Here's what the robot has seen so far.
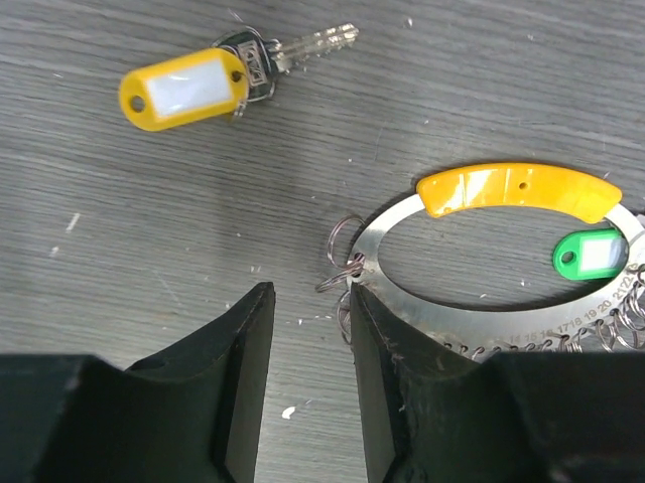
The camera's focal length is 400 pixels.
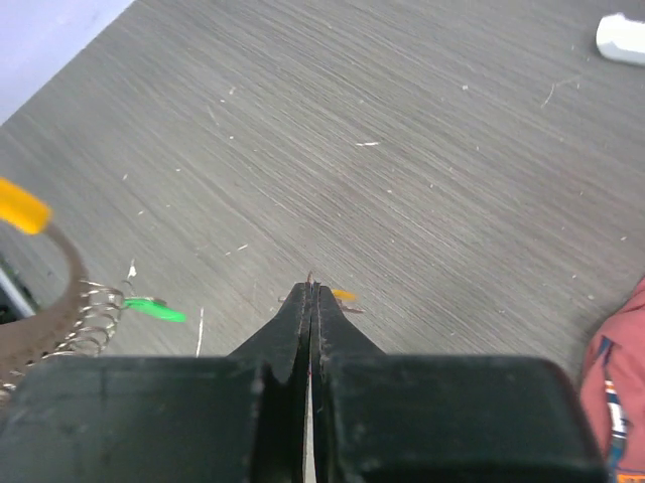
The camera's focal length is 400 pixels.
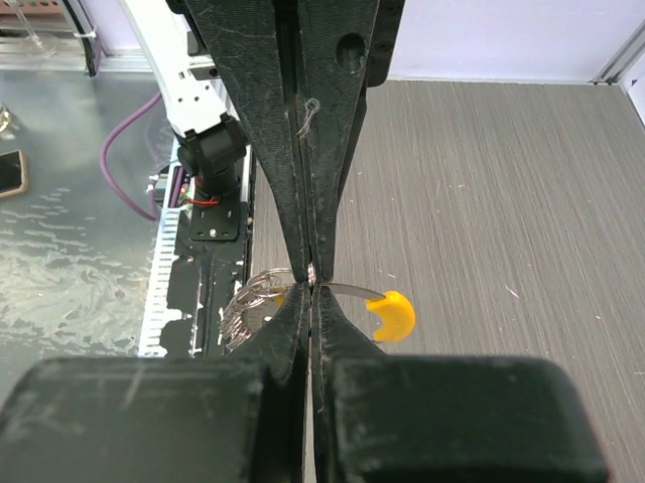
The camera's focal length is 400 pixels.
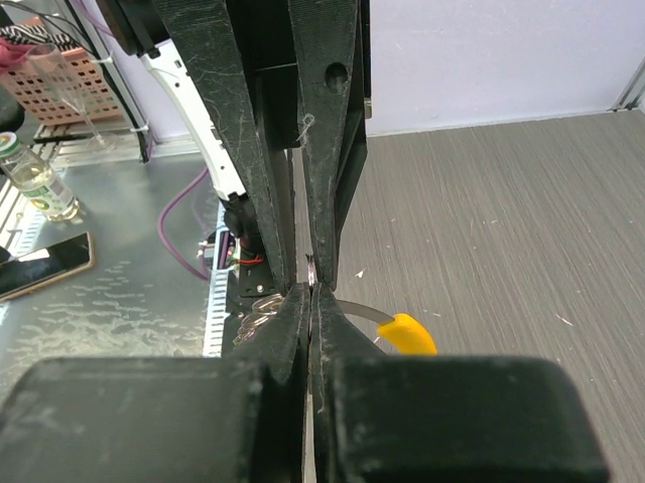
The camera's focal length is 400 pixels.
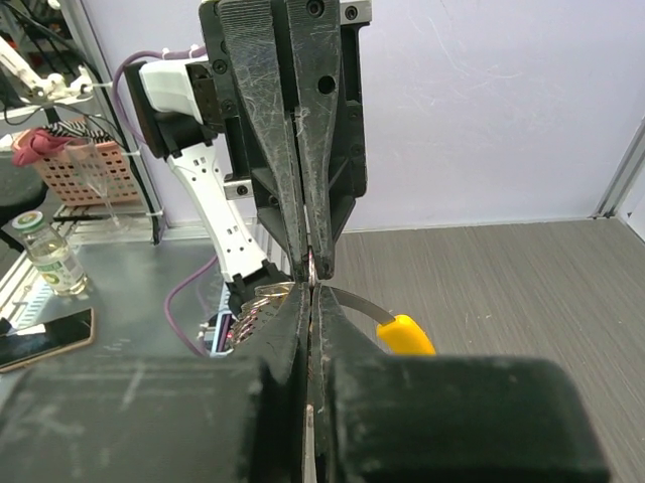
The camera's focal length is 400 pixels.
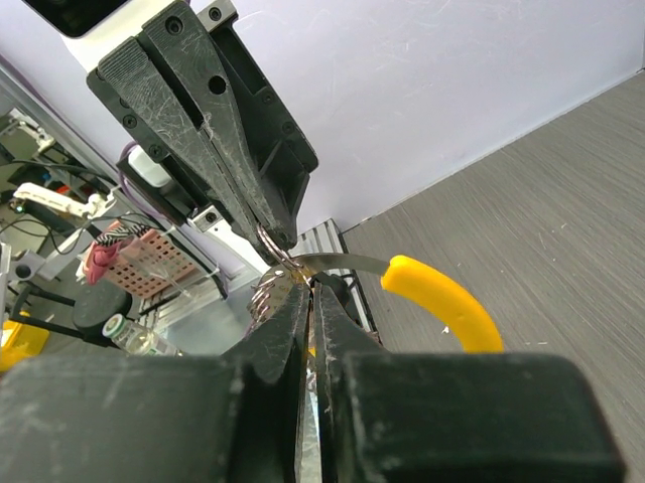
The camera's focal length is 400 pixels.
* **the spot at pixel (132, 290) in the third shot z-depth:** 53.5 centimeters
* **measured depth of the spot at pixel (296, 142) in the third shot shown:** 11.6 centimeters
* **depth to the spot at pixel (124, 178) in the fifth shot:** 82.7 centimeters
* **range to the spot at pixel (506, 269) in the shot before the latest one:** 75.5 centimeters
